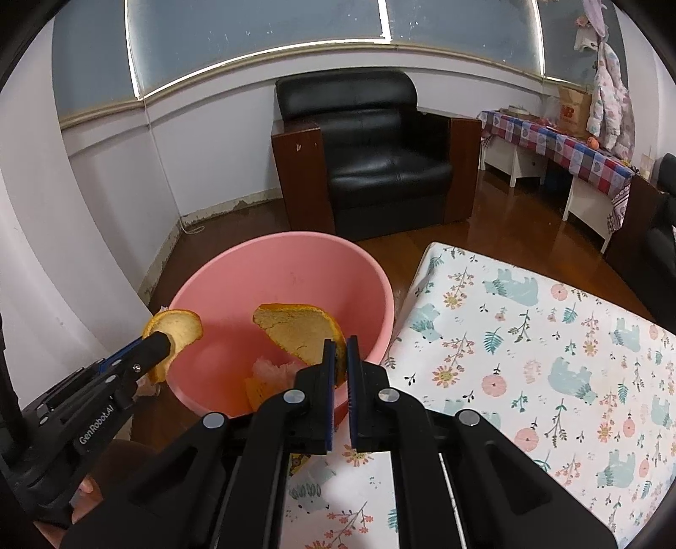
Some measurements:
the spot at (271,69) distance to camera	109 cm
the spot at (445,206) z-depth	111 cm
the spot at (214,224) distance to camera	153 cm
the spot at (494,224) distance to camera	119 cm
